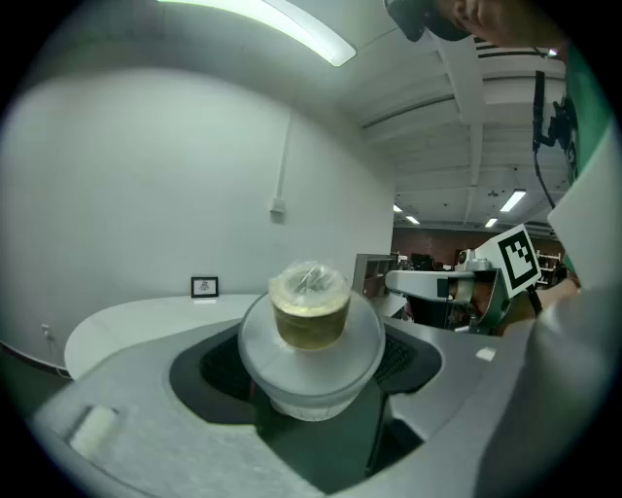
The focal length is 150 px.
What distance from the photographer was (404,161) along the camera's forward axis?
2.216 metres

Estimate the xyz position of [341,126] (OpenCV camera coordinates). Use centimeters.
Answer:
(33.1, -132.7, 132.5)

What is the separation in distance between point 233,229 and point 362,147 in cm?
182.2

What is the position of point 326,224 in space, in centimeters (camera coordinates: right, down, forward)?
(12.9, -20.8, 128.3)

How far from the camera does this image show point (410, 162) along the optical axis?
219.9 cm

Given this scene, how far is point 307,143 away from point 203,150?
0.792m

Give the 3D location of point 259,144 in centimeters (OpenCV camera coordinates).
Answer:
(-34.3, -68.8, 82.8)

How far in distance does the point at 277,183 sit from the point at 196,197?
0.516 metres

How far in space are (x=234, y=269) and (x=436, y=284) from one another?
92.7 cm

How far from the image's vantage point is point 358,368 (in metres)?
0.063

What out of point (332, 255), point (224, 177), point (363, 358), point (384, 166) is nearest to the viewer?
point (363, 358)

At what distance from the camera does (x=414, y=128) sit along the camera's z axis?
1.130m

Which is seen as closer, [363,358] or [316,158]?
[363,358]

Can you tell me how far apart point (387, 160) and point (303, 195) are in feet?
6.593

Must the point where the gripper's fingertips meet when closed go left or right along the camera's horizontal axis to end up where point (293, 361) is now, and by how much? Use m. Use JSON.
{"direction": "left", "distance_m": 0.018}

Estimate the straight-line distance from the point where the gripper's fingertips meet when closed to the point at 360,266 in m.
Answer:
1.589

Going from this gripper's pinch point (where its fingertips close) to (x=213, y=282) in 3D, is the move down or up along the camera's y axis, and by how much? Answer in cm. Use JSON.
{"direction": "down", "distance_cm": 14.7}

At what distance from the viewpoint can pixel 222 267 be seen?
77.6cm

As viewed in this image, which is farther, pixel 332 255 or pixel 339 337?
pixel 332 255

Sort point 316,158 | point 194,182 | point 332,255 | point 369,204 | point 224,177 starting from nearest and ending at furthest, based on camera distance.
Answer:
point 194,182, point 224,177, point 316,158, point 332,255, point 369,204

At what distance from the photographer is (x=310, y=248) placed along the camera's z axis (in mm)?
1194

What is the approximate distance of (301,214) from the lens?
1107 millimetres

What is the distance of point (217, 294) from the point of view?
73.5 cm

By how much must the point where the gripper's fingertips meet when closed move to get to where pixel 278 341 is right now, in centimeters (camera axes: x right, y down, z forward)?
(-2.8, 0.3, -3.3)

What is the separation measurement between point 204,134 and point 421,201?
216.84 inches

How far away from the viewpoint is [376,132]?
1.433 meters
